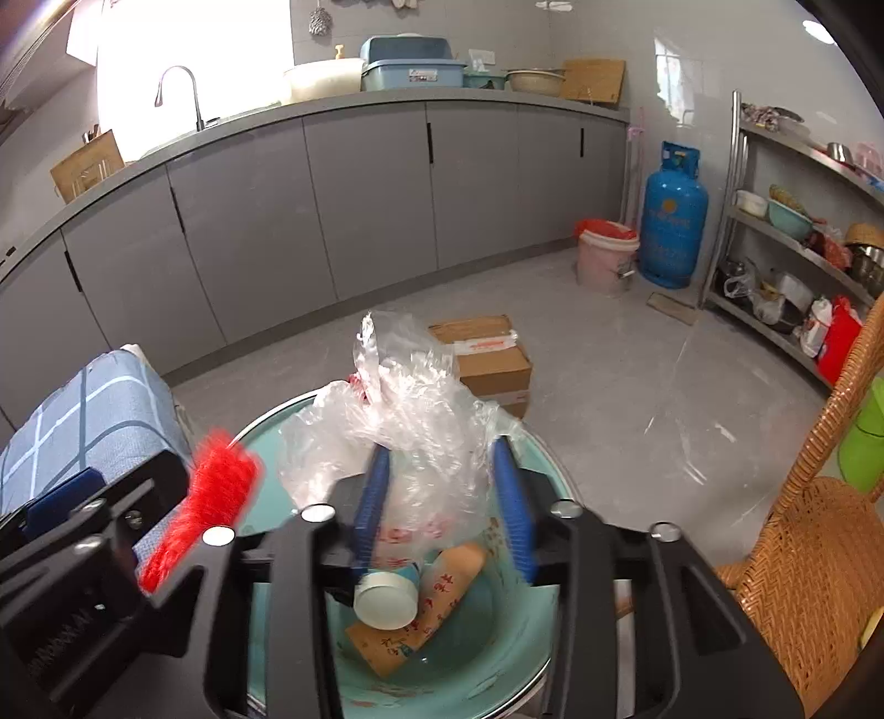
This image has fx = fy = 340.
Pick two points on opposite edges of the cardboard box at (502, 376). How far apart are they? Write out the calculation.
Physical size ≈ 27.0 cm
Edge pixels: (466, 319), (525, 412)
Size in the image = √((525 − 466)² + (412 − 319)²) = 110 px
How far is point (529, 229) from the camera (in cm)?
140.2
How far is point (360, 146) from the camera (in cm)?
88.1
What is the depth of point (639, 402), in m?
0.84
